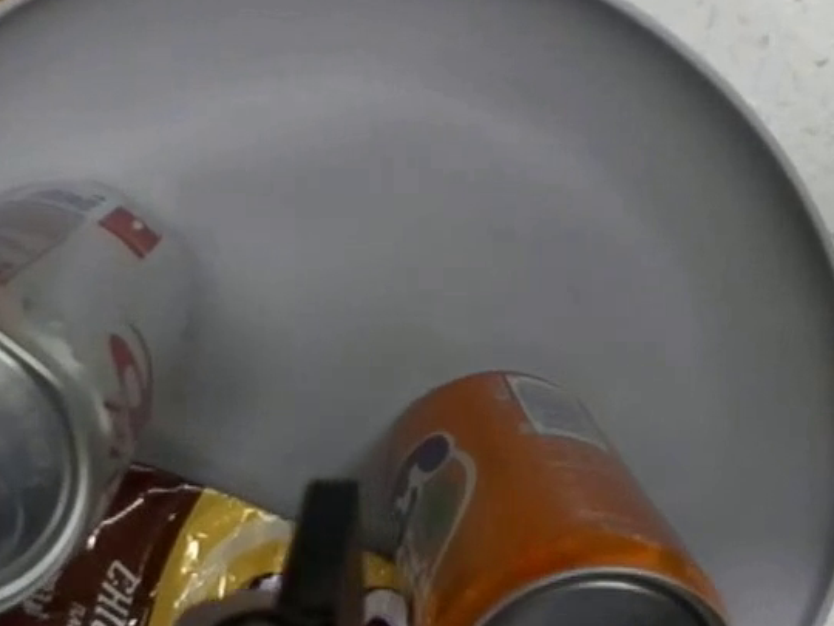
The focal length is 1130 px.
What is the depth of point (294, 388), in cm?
27.9
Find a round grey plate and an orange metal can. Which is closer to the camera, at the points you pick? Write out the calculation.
Round grey plate: pixel (474, 189), depth ≈ 26.7 cm
Orange metal can: pixel (570, 609), depth ≈ 18.8 cm
Compare the depths: 18.8 < 26.7
Closer to the camera: orange metal can
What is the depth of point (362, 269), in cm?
27.1
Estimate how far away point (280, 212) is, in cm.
26.5
